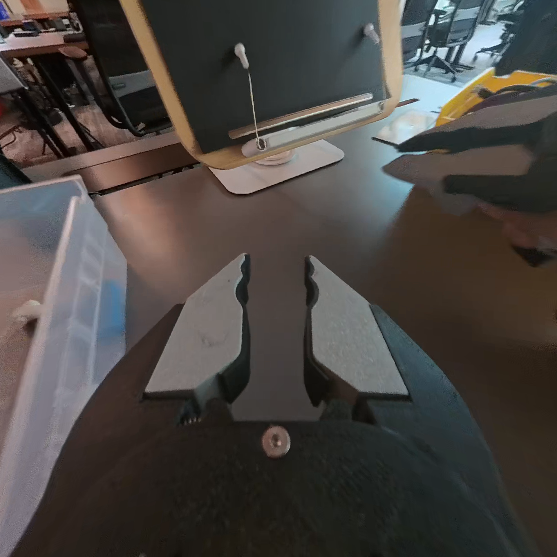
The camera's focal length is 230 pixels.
pixel (366, 420) vs pixel (507, 279) farther	pixel (507, 279)
more distant: pixel (105, 555) or pixel (314, 61)	pixel (314, 61)
farther object (pixel (268, 32) | pixel (501, 377))	pixel (268, 32)
direct distance pixel (507, 279)–pixel (105, 555)	35.1 centimetres
pixel (555, 95) z-depth	14.5 centimetres
real distance pixel (555, 95) to pixel (501, 377)	20.3 centimetres
